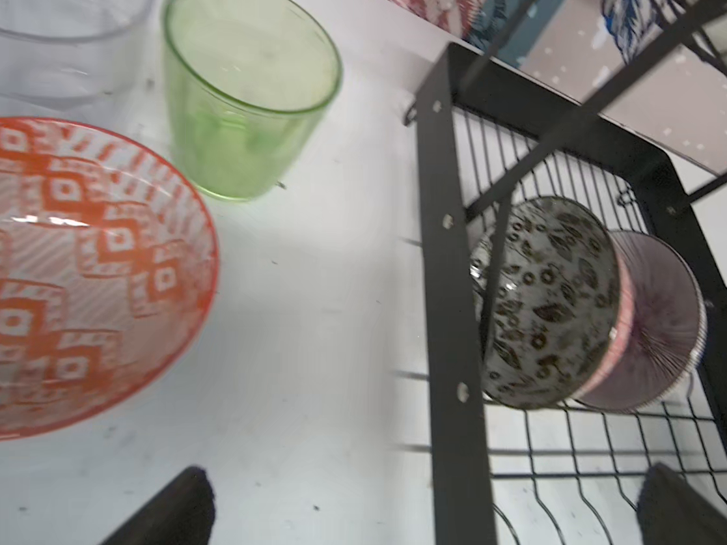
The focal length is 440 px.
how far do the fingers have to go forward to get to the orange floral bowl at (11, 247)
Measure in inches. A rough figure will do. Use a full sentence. In the gripper's forward direction, the gap from the tips to the orange floral bowl at (11, 247) measures 4 inches.
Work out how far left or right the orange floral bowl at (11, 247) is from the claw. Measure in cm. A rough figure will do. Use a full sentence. The lateral shift required before the jaws line up with the orange floral bowl at (11, 247) is 18 centimeters left.
